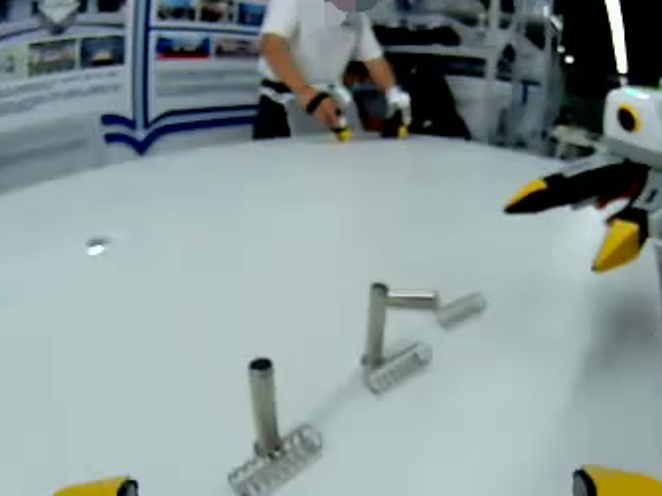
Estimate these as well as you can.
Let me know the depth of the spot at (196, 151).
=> 115 cm.
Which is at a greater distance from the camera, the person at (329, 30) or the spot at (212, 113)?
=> The spot at (212, 113).
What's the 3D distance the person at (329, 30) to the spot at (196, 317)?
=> 138 cm.
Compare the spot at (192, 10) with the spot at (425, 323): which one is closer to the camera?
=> The spot at (425, 323).
